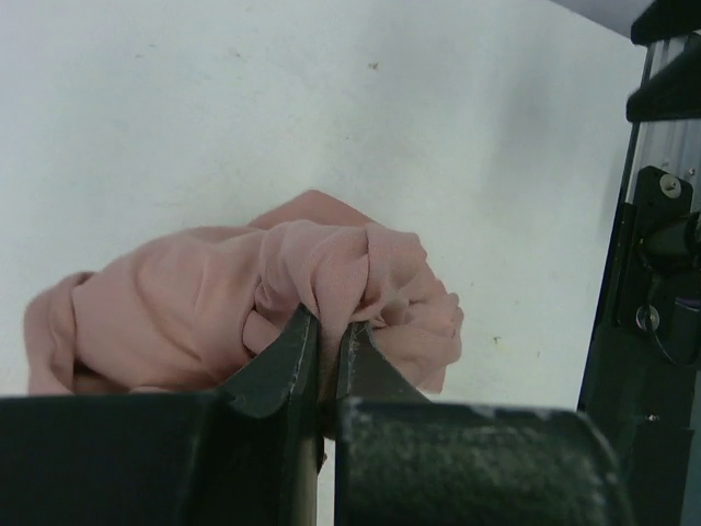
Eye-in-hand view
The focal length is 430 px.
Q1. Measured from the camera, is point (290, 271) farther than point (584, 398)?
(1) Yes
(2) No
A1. 2

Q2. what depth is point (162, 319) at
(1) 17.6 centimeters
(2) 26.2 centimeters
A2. 1

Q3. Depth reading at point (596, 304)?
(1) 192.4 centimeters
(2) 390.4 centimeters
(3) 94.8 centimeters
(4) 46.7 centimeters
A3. 4

